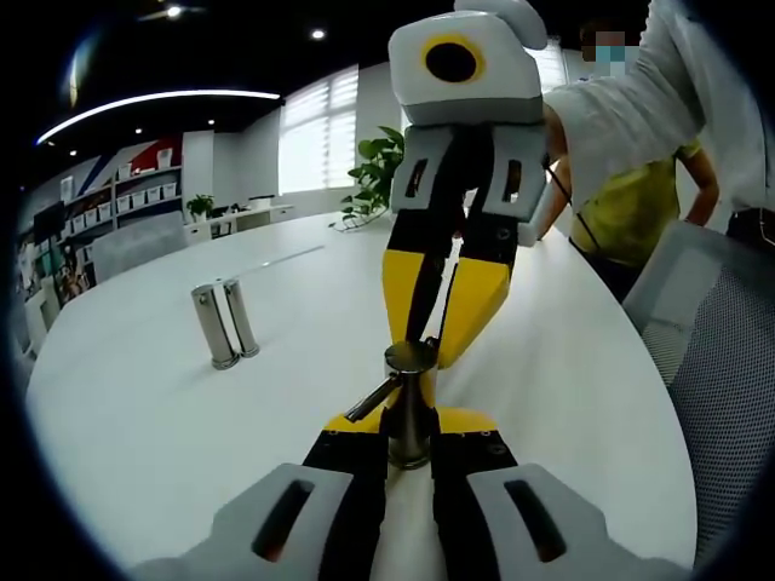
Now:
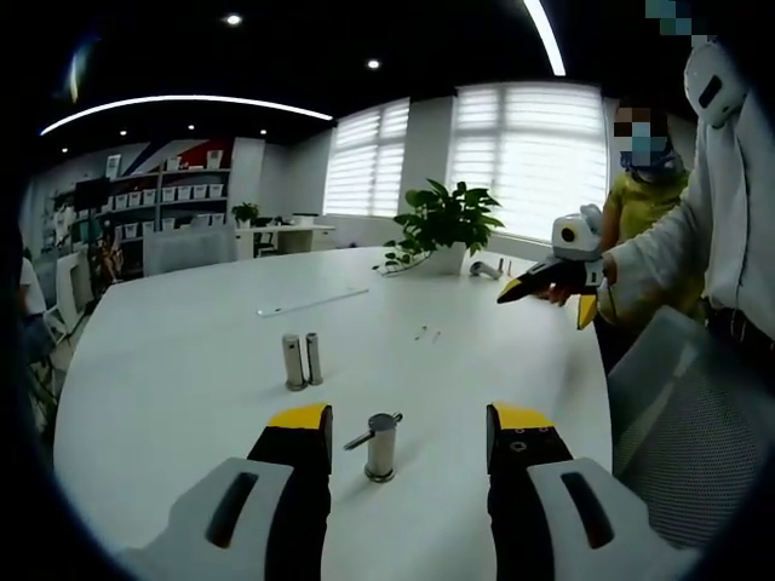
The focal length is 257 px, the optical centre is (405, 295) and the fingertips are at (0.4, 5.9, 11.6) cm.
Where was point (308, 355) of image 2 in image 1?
[233, 317]
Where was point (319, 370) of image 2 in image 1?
[250, 335]
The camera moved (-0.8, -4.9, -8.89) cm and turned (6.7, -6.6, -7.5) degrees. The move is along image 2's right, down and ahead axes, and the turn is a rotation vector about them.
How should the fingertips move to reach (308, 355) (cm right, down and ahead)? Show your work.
Same point in image 1: (233, 317)
Lens distortion: too large to triangulate
Depth: about 26.7 cm
Right of the camera: about -10.9 cm
Down from the camera: about 6.8 cm
From the fingertips = (right, down, depth) - fingertips = (-10.9, 6.8, 26.7) - (0.4, 5.9, 11.6) = (-11.3, 0.9, 15.1) cm
Would the fingertips close on that exact spot? no
